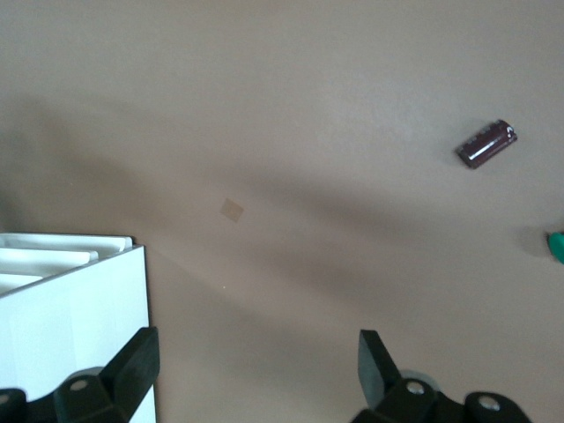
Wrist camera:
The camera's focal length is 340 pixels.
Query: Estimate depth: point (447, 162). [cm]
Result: 39.7 cm.
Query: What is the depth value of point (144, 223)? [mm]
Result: 514 mm.
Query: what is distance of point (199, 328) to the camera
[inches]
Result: 20.6 in.
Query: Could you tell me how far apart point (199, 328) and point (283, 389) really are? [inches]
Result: 6.1 in.
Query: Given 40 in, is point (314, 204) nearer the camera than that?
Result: Yes.
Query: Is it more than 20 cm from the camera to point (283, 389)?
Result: Yes.
